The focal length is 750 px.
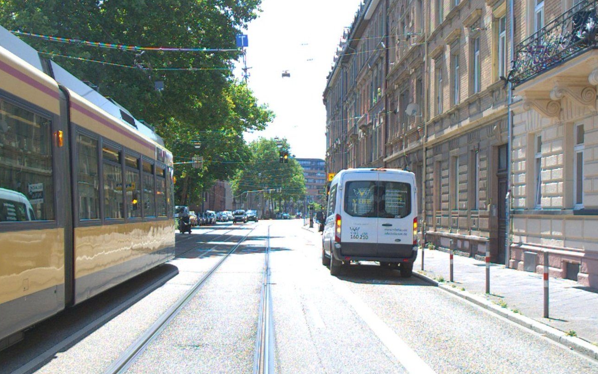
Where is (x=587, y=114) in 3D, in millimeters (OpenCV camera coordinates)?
(6034, -1445, 15864)

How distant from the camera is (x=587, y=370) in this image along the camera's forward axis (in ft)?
25.3

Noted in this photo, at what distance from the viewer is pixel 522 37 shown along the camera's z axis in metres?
20.0

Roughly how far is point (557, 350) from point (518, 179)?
37.8ft

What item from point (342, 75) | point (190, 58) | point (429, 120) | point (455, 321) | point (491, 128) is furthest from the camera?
point (342, 75)

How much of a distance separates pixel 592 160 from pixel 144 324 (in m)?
10.1

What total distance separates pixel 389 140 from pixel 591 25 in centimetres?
2799

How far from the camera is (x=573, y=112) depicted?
16515mm

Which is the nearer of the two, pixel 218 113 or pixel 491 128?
pixel 491 128

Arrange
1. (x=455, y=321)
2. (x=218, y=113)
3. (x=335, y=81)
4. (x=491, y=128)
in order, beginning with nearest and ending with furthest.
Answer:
(x=455, y=321), (x=491, y=128), (x=218, y=113), (x=335, y=81)

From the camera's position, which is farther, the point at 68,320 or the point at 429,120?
the point at 429,120

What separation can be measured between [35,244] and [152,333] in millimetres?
2114

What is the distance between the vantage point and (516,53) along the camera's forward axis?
20401 mm

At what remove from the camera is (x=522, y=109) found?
1727 centimetres

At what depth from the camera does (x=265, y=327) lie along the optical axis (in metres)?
10.3

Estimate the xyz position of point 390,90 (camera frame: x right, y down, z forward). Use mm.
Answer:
(4882, -4911, 40313)

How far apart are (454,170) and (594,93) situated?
12.3 m

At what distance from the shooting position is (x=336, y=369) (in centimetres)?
729

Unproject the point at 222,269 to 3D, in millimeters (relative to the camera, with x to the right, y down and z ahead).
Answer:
(-2075, 2128, 20089)

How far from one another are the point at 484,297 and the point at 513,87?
8.70 metres

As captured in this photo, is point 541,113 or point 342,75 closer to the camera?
point 541,113

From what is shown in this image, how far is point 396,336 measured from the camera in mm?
9394

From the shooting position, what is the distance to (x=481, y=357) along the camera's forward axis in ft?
26.9
